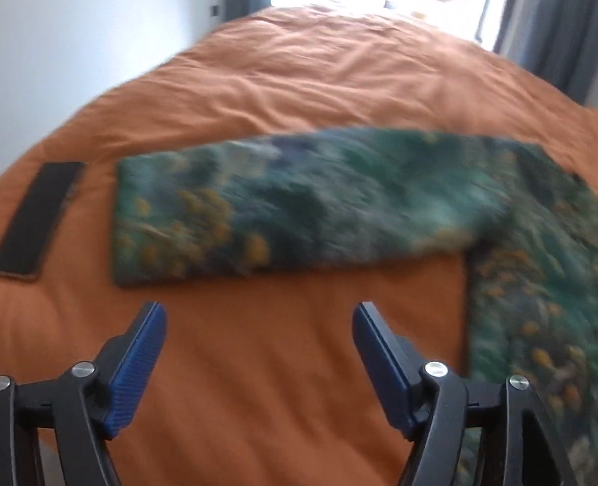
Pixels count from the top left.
- Is point (93, 391) more remote from the camera than point (247, 241)?
- no
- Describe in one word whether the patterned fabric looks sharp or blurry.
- Blurry
- Tell me the distance between the camera and the dark phone-like slab located at (38, 219). Roughly is fine.
- 27 cm
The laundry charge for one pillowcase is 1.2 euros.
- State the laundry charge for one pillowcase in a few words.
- 1.2 euros
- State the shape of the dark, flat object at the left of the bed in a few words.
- A thin rectangle
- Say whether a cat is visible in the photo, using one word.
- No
- How far is point (284, 73) from the dark phone-like slab located at (38, 219)? Roughly is fine.
- 46 cm
